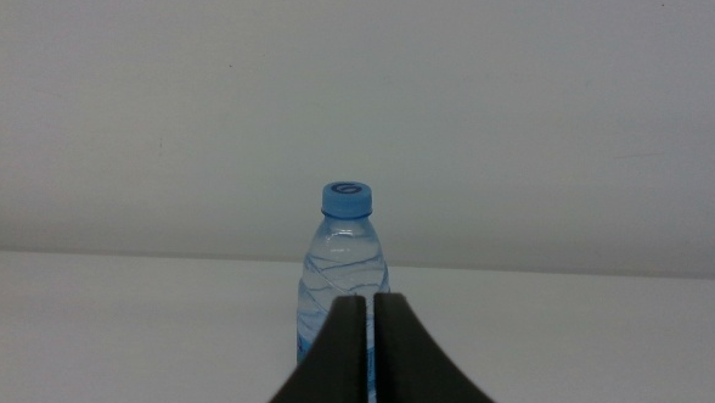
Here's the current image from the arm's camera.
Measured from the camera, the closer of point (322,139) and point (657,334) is point (657,334).
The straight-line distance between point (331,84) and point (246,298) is 0.24m.
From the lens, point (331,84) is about 0.58m away.
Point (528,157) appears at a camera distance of 0.61m.
